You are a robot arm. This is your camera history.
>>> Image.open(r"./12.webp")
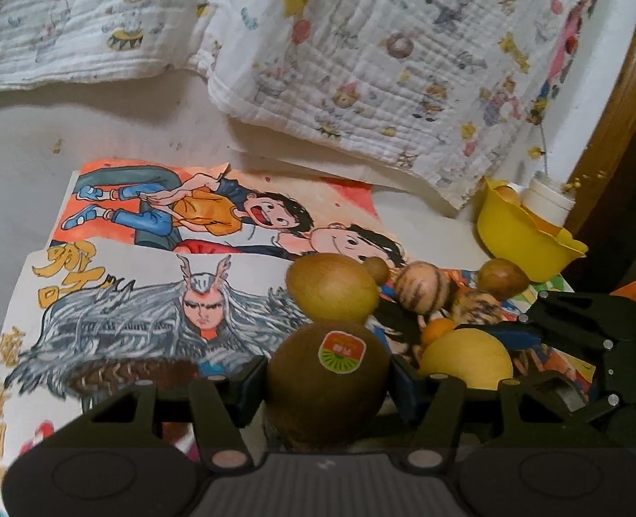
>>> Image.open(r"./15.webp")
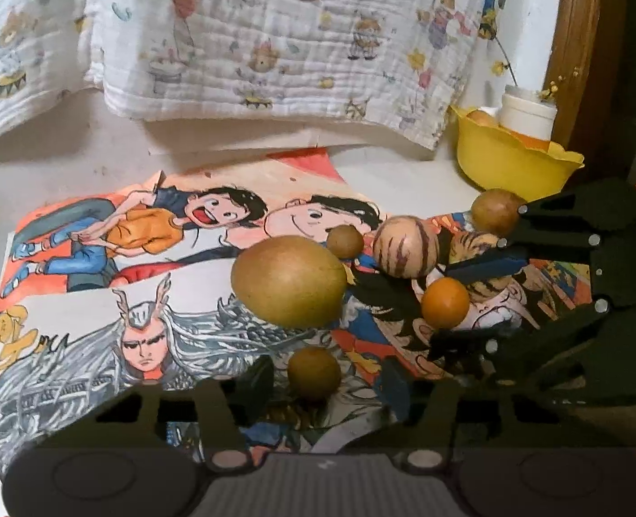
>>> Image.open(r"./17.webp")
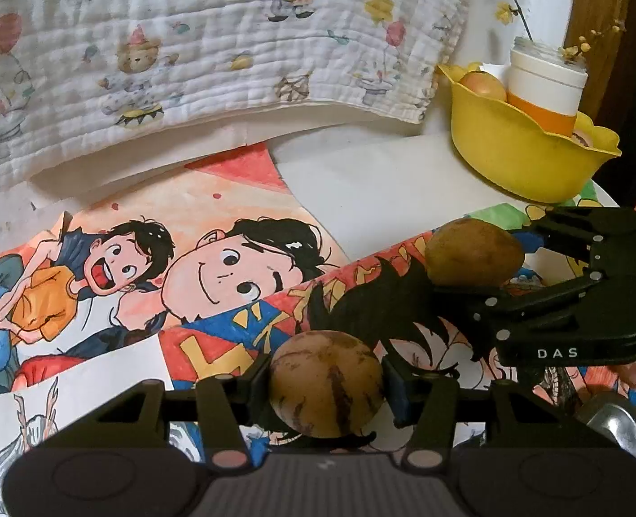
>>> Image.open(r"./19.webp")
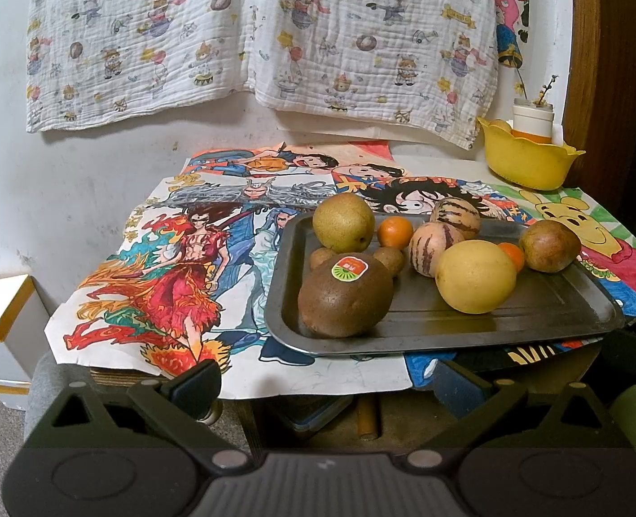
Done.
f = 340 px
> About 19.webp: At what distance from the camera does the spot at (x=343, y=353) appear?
18.6 cm
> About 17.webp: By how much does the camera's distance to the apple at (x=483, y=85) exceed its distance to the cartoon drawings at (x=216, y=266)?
4.2 cm
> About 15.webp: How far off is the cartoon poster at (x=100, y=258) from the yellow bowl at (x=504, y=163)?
45.6 cm
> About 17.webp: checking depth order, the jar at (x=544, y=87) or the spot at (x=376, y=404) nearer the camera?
the spot at (x=376, y=404)
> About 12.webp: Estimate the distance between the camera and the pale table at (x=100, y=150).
30.5 cm
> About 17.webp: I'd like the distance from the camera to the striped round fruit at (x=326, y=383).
11.5 cm
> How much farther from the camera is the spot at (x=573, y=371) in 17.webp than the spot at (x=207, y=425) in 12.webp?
9.8 cm
